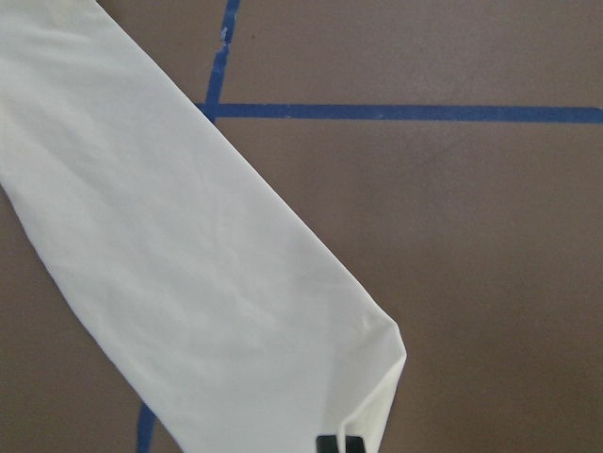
farther from viewpoint the spot at <214, 15> vs the spot at <200, 214>:
the spot at <214, 15>
depth to the spot at <471, 215>:
10.3 inches
nearer of the spot at <526, 328> and the spot at <250, 25>:
the spot at <526, 328>
the spot at <265, 244> camera distance:
10.7 inches
straight-line distance the spot at <12, 329> to the spot at <471, 215>:
12.1 inches
depth of the spot at <12, 329>:
11.4 inches
